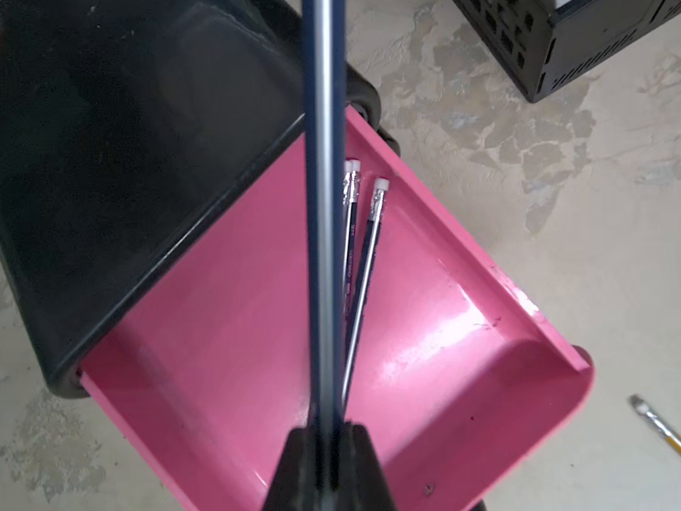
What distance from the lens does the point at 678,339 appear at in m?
0.257

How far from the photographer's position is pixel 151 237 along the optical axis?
166 millimetres

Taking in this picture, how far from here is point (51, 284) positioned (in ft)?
0.588

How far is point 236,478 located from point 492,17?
12.74 inches

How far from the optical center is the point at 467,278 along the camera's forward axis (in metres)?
0.195

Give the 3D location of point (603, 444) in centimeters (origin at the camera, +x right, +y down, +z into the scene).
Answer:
(16.1, 10.7, 26.3)

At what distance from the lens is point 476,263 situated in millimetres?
172

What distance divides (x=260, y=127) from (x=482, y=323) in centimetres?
13.4

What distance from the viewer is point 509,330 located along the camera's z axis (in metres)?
0.198

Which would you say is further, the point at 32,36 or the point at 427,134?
the point at 427,134

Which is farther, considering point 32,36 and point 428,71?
point 428,71

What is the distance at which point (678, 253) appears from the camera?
26.1 centimetres

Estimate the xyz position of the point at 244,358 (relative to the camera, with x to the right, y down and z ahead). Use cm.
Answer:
(-5.0, 4.8, 21.4)

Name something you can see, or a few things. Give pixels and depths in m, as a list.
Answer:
- black pencil (323, 84): 0.061 m
- black chest (121, 84): 0.182 m

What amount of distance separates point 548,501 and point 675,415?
0.090 metres

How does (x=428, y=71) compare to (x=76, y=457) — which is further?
(x=76, y=457)

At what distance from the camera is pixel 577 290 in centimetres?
27.6

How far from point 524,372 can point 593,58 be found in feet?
0.704
